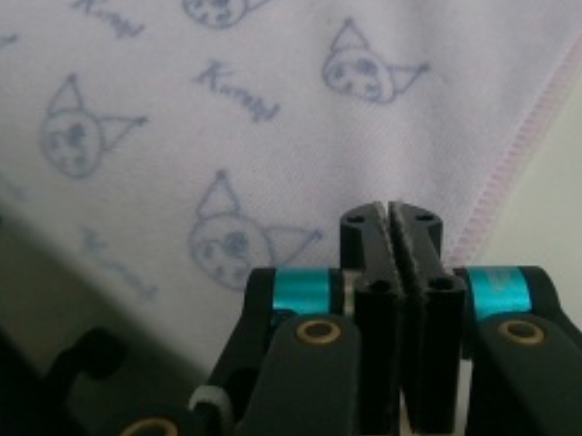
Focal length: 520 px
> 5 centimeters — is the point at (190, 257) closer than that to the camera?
No
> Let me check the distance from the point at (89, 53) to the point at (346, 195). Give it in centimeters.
8.8 centimeters
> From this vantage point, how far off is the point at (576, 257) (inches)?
4.4 inches
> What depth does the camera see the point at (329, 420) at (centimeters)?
5.5 centimeters
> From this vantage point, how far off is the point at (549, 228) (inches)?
4.6 inches
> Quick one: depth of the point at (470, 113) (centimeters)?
13.9 centimeters
